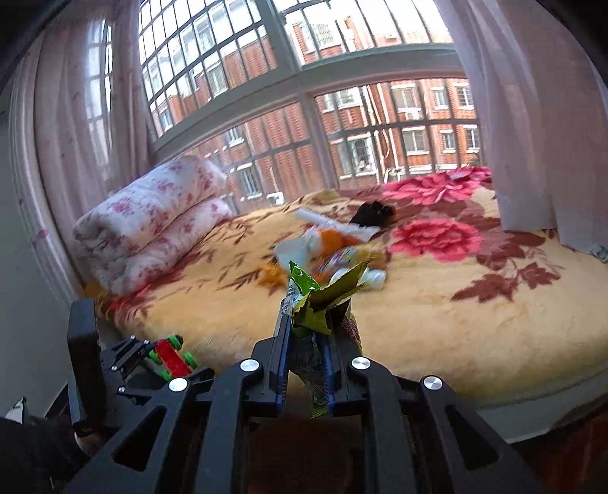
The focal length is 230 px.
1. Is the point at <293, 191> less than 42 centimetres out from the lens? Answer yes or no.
No
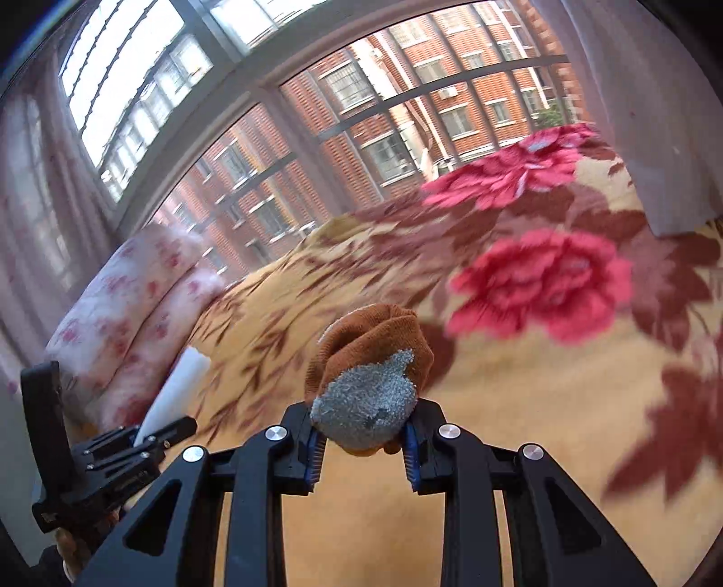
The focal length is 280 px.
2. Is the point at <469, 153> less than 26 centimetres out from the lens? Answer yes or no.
No
